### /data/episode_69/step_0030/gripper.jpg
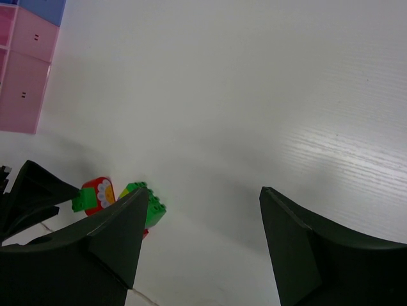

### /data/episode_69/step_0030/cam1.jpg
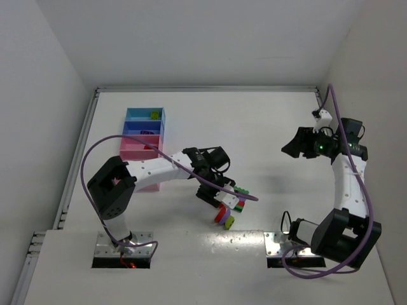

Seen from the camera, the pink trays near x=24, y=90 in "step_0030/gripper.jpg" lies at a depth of 487 millimetres.
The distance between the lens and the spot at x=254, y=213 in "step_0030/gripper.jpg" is 322 millimetres.
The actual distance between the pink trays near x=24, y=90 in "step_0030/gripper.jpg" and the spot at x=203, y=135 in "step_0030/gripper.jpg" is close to 380 millimetres.
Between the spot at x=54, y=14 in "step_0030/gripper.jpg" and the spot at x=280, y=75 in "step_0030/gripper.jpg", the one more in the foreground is the spot at x=280, y=75 in "step_0030/gripper.jpg".
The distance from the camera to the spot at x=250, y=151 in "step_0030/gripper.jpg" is 328 millimetres.
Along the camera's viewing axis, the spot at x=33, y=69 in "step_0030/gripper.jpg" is 492 millimetres out.
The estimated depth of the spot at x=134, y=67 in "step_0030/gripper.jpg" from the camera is 420 millimetres.
